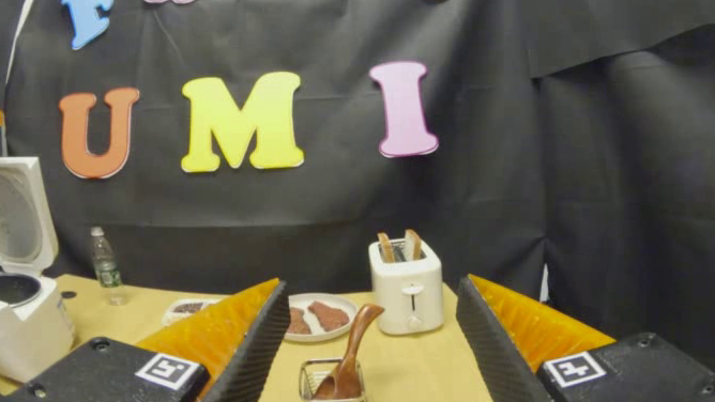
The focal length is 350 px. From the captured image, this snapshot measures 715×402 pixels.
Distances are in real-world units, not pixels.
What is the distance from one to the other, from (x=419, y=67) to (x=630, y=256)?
822 mm

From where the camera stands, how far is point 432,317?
58.6cm

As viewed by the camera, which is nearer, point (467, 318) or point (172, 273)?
point (467, 318)

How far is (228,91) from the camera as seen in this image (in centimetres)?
87.2

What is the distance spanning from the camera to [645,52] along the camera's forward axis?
0.494m

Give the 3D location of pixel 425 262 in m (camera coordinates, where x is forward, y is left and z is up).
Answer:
(0.587, -0.118, -0.125)

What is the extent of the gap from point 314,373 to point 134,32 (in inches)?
44.37

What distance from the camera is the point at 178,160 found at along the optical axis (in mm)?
864

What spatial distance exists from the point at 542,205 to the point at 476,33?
2.092ft

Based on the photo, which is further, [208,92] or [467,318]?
[208,92]

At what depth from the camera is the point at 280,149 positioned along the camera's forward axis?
2.948 ft

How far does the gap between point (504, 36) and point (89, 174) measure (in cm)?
138.3

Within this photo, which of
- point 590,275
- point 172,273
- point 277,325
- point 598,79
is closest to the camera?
point 277,325

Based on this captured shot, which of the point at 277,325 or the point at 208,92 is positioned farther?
the point at 208,92

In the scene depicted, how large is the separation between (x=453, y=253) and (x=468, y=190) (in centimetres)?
21.5

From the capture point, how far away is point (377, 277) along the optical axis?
587mm

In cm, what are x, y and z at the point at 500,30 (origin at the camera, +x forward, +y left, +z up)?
(87.2, -45.1, 58.8)

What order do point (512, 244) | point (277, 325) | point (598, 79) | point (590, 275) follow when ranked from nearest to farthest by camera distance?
point (277, 325), point (598, 79), point (590, 275), point (512, 244)

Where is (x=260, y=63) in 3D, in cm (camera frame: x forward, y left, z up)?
(87.5, 28.2, 43.6)

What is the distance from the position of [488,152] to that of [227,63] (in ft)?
2.679

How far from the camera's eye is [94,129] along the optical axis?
31.42 inches

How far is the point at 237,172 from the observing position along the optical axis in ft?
2.935

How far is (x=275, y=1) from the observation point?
84.2 cm
